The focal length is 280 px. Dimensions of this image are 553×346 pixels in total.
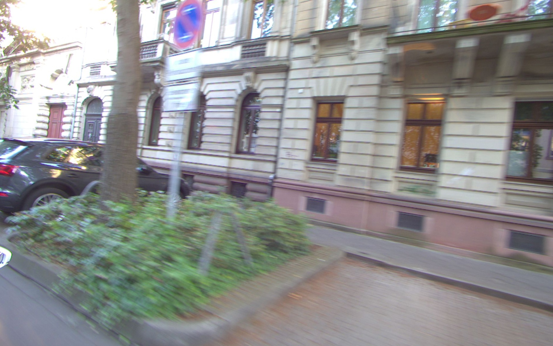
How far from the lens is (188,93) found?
3142mm

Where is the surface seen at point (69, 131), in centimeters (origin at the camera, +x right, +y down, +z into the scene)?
(-1166, -266, 1592)

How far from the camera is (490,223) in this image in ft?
21.1

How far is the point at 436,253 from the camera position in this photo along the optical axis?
261 inches

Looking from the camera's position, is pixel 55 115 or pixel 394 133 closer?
pixel 394 133

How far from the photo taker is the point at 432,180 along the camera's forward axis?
715 cm

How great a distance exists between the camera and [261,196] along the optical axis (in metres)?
9.46

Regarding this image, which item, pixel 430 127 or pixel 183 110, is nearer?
pixel 183 110

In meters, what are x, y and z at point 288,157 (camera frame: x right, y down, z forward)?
(0.34, -0.71, 8.97)

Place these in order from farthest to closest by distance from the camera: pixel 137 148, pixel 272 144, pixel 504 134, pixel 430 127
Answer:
pixel 272 144 → pixel 430 127 → pixel 504 134 → pixel 137 148

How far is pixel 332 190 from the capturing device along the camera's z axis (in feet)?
26.7

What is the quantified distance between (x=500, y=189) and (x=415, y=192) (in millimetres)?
1764

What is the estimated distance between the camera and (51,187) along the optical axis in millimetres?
5495

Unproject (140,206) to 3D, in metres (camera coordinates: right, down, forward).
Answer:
(-2.57, 0.46, 5.31)

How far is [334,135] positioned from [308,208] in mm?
5318

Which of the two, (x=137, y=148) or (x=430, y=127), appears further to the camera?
(x=430, y=127)

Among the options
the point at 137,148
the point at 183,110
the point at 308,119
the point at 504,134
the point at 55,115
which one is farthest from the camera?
the point at 55,115

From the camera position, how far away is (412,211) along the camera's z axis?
7.22m

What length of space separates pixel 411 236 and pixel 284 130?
15.4 ft

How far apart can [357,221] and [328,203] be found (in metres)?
0.94

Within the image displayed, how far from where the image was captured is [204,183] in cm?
1076

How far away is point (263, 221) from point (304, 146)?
415cm

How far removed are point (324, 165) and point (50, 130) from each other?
60.6 feet
